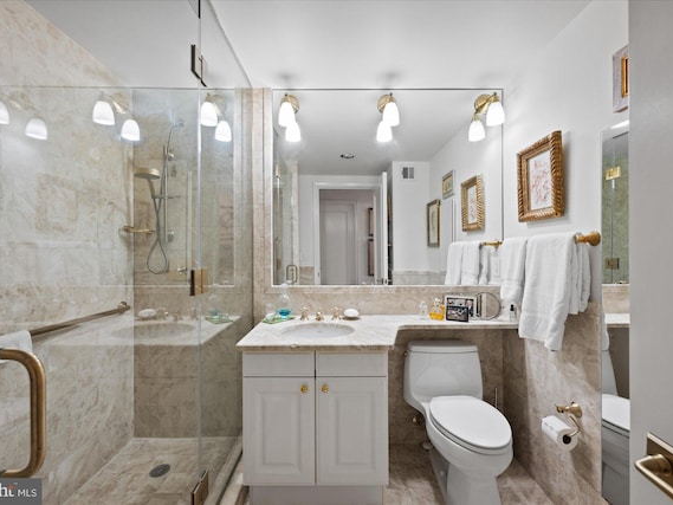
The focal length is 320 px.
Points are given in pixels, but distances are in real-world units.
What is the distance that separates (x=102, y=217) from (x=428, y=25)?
166 centimetres

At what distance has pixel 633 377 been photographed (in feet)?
1.75

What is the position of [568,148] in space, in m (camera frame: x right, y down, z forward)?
(1.11, -0.50, 1.51)

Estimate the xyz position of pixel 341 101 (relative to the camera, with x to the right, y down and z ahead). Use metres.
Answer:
(0.03, -0.99, 2.07)

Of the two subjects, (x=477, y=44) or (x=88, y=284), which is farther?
(x=477, y=44)

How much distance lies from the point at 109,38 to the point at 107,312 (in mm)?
960

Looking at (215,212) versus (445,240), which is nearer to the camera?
(215,212)

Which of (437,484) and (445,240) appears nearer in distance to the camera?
(437,484)

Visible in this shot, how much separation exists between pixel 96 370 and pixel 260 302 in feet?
3.32

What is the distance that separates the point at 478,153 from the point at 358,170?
81cm

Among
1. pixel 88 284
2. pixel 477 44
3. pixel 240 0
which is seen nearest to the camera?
pixel 88 284

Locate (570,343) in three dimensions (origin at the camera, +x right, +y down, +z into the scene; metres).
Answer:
(1.10, 0.43, 1.49)

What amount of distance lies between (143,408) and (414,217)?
181 centimetres

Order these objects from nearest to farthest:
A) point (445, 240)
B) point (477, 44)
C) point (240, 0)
point (240, 0) → point (477, 44) → point (445, 240)

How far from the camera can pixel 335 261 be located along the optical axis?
7.06 feet

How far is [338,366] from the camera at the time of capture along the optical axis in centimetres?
153

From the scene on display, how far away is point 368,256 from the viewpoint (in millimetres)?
2161

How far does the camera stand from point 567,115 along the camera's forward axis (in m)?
1.51

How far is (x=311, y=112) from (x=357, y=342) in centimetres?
151

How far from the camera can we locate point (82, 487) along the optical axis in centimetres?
101

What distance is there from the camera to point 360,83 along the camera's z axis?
1995 mm

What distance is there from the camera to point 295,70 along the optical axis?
1.89m

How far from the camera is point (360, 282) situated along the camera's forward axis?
2138 millimetres
